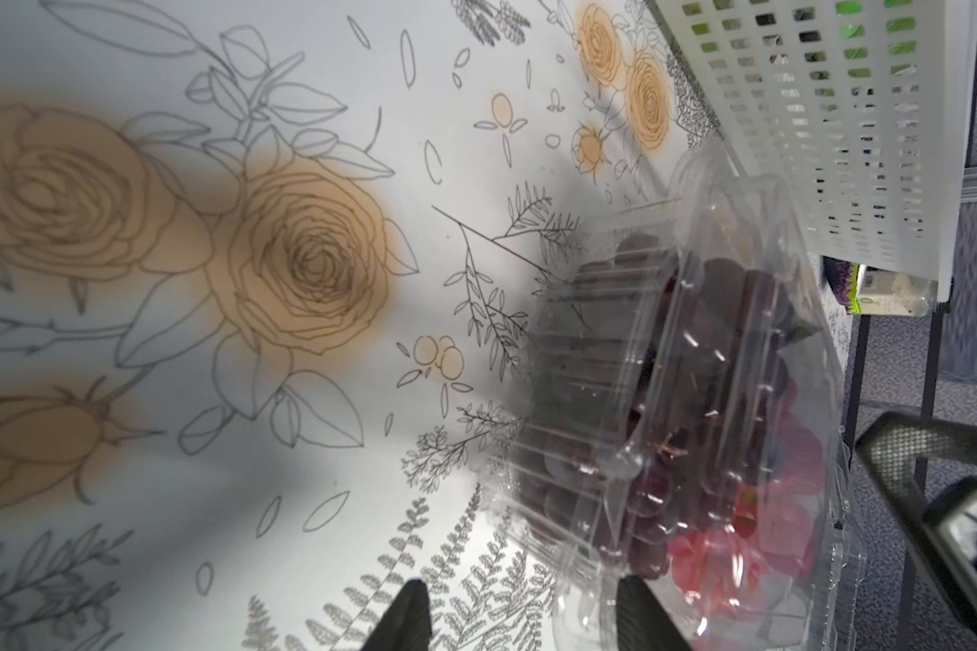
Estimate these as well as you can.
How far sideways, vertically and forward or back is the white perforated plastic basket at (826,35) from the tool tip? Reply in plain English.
About 11.4 cm to the right, 10.6 cm up and 13.4 cm forward.
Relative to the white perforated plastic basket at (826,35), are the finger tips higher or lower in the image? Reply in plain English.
The finger tips are lower in the image.
